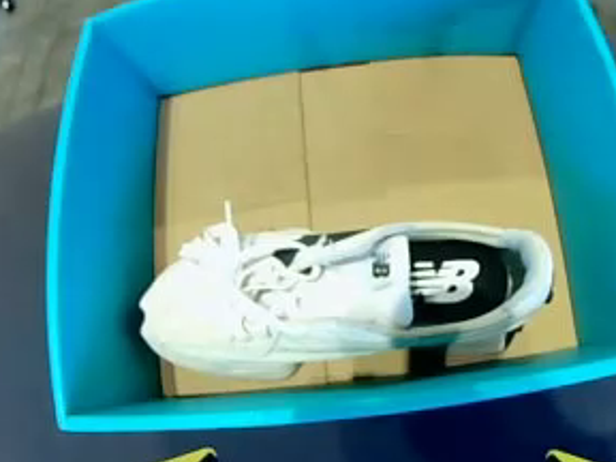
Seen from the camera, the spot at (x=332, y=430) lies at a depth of 33.2 cm.
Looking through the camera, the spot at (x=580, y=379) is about 18.9 cm away.
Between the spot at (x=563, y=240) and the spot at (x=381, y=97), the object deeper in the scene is the spot at (x=381, y=97).
